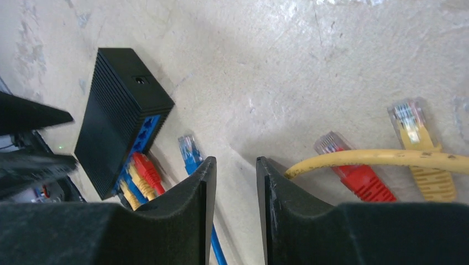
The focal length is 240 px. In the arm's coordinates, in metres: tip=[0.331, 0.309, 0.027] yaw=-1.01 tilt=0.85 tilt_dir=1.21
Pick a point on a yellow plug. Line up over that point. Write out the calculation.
Yellow plug: at (433, 179)
Spot straight below the gripper: (249, 171)
Error right in the picture ≈ 0.095 m
Error up in the picture ≈ 0.017 m (as if seen from straight overhead; perspective puts the point's pixel below the landing spot)
Picture right, in the arm's axes = (cos(yaw), sin(yaw)) = (cos(-1.01), sin(-1.01)) = (0.532, -0.847)
Picture up, in the arm's axes = (-sin(yaw), cos(yaw)) = (0.847, 0.532)
Move = error right × picture right + error up × picture up = 0.095 × (0.532, -0.847) + 0.017 × (0.847, 0.532) = (0.065, -0.071) m
New position = tip + move = (0.331, 0.309) + (0.065, -0.071) = (0.396, 0.238) m
Distance to move = √(0.065² + (-0.071)²) = 0.096 m
Lined up already (within 0.02 m)? 0.096 ≥ 0.02, so no
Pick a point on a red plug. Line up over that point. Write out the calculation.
Red plug: at (144, 165)
Spot straight below the gripper: (249, 171)
Error right in the picture ≈ -0.097 m
Error up in the picture ≈ -0.008 m (as if seen from straight overhead; perspective puts the point's pixel above the landing spot)
Picture right, in the arm's axes = (cos(yaw), sin(yaw)) = (cos(-1.01), sin(-1.01)) = (0.532, -0.847)
Picture up, in the arm's axes = (-sin(yaw), cos(yaw)) = (0.847, 0.532)
Move = error right × picture right + error up × picture up = -0.097 × (0.532, -0.847) + (-0.008) × (0.847, 0.532) = (-0.058, 0.078) m
New position = tip + move = (0.331, 0.309) + (-0.058, 0.078) = (0.273, 0.387) m
Distance to move = √((-0.058)² + 0.078²) = 0.097 m
Lined up already (within 0.02 m)? 0.097 ≥ 0.02, so no
